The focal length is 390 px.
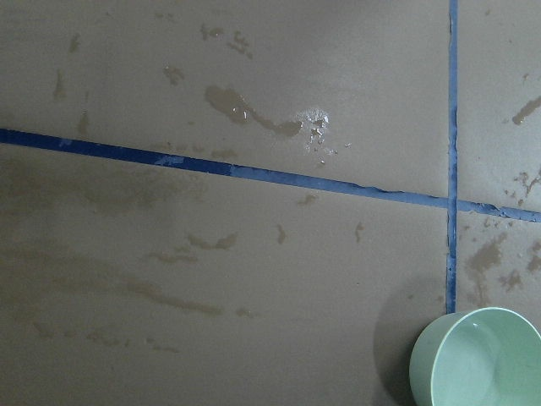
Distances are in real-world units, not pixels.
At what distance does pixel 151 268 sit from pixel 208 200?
0.066m

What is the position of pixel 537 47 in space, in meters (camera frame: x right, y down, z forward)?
(0.291, -0.172, 0.427)

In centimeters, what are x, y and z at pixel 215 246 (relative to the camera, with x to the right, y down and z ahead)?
(-4.2, 3.2, 30.4)

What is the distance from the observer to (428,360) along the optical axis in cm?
30.3

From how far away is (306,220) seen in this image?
1.076ft

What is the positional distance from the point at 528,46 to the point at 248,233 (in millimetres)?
372

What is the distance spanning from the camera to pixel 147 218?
0.293 metres

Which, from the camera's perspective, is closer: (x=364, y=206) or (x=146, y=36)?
(x=146, y=36)

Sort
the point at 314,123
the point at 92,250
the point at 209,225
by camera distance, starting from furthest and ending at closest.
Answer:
the point at 314,123
the point at 209,225
the point at 92,250

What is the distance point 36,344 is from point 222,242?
5.62 inches

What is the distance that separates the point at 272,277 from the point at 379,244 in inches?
3.97

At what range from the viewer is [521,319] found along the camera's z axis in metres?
0.322

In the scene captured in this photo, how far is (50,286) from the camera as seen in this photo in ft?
0.884

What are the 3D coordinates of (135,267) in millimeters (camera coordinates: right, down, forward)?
(-98, 45, 286)

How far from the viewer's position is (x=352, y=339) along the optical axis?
1.070 feet

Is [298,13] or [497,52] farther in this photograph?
[497,52]

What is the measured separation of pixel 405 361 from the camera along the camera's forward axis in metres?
0.337

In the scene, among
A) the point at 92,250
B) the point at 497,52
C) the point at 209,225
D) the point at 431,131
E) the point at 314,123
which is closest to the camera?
the point at 92,250

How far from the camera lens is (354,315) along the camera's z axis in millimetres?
329

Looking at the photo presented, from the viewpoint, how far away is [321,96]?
34.6 centimetres

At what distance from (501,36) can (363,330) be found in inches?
13.36

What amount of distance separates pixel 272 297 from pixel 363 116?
17.9cm

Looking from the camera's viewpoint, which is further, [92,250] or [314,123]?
[314,123]
